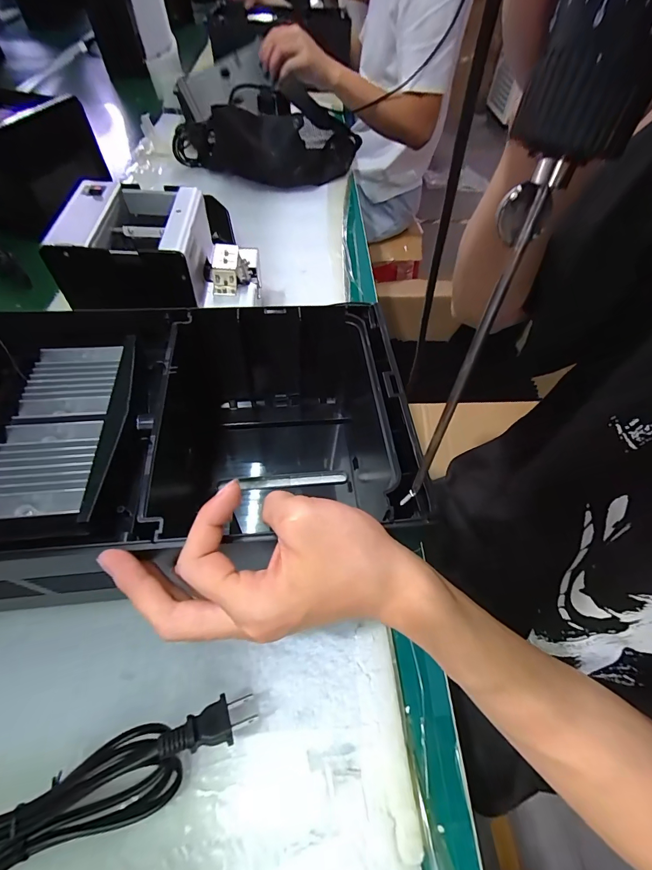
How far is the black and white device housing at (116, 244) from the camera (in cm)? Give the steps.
Edges: (40, 246), (213, 244)
Real size ≈ 18.1 cm
Size in the image = √((213 − 40)² + (246 − 244)²) = 173 px
Focal length ≈ 370 px
Depth = focal length × real size / size in the image = 370 × 18.1 / 173 = 38.7 cm
